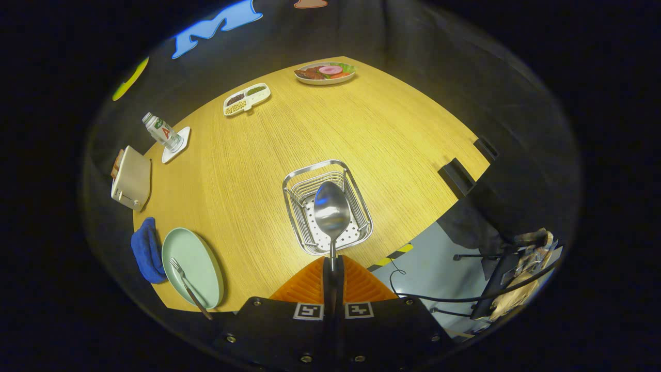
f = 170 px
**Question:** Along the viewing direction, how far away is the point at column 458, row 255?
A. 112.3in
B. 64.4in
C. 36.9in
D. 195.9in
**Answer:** C

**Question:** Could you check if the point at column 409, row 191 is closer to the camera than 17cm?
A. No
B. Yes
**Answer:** A

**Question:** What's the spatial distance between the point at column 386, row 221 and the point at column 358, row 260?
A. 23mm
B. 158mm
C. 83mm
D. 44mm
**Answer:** C

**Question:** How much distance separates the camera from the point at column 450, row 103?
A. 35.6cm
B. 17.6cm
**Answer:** A

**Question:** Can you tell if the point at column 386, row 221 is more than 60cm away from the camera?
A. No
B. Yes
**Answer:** A

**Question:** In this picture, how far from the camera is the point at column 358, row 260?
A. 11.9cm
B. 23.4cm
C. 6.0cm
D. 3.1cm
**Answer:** B

